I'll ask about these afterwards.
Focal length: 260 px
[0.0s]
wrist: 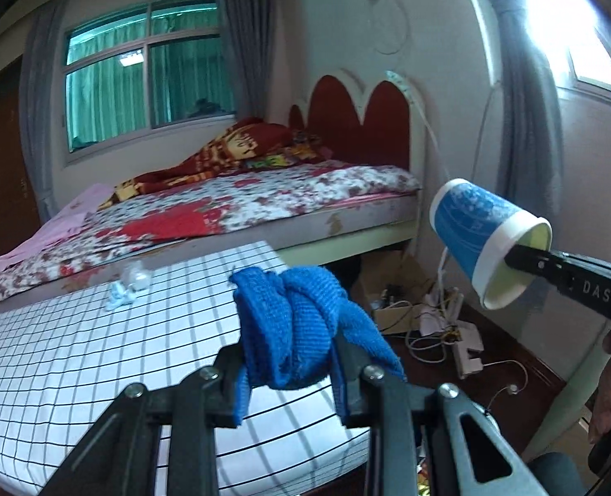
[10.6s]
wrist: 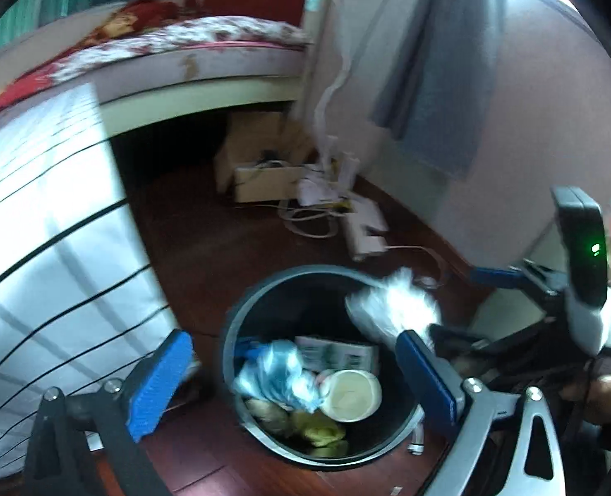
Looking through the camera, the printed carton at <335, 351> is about 34.7 centimetres away.
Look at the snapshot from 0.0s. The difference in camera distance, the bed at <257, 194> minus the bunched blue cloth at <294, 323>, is 70.4 centimetres.
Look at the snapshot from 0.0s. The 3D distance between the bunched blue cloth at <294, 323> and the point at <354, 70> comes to 150.6 centimetres.
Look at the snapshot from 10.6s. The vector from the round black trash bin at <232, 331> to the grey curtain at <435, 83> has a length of 58.5 centimetres.
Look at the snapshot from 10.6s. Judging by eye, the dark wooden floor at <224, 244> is 63.1 centimetres from the camera.
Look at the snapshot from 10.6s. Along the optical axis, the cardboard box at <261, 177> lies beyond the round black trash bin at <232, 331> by 46.6 centimetres.
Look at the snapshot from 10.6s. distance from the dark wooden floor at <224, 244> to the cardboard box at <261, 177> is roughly 22.4 centimetres
